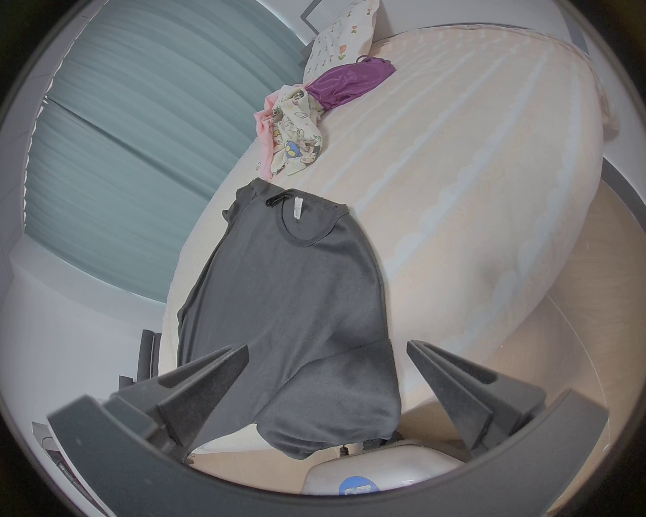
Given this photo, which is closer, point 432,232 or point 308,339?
point 432,232

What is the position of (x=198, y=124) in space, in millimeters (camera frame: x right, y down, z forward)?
(-1015, -1101, 1004)

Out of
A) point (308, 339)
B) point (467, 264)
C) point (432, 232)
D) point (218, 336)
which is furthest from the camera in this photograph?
point (218, 336)

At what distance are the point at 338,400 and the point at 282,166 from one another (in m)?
0.418

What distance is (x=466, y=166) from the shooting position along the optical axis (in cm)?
11.8

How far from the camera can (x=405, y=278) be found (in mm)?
125

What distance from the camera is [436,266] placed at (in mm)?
113

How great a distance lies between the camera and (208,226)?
2.399 feet

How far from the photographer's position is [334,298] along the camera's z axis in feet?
0.508

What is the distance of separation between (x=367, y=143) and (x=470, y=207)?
0.175 meters

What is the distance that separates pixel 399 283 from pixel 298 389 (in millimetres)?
129

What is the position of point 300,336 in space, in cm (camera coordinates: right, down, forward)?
(-2.2, 7.5, 16.2)

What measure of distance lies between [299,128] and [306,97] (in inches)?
5.54

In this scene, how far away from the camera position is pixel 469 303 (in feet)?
0.299

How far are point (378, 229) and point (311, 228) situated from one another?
92 mm

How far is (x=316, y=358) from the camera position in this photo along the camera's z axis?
0.142 metres

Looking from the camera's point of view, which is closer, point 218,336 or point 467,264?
point 467,264

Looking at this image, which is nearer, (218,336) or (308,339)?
(308,339)

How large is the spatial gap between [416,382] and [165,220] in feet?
7.118

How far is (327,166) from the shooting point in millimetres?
260

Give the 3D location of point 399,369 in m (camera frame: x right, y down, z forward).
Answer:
(0.054, 0.077, 0.103)

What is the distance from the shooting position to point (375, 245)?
0.153m

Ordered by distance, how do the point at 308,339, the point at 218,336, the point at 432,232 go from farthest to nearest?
the point at 218,336 > the point at 308,339 > the point at 432,232
